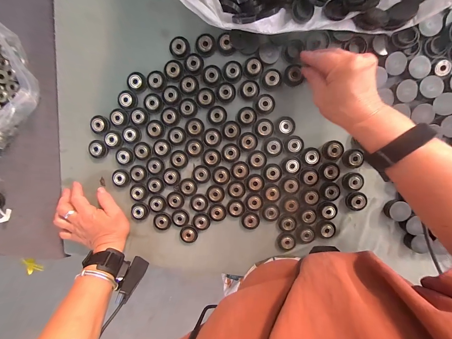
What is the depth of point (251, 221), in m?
0.339
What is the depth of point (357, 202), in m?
0.323
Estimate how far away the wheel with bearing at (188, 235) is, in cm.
35.8
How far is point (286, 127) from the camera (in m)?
0.314
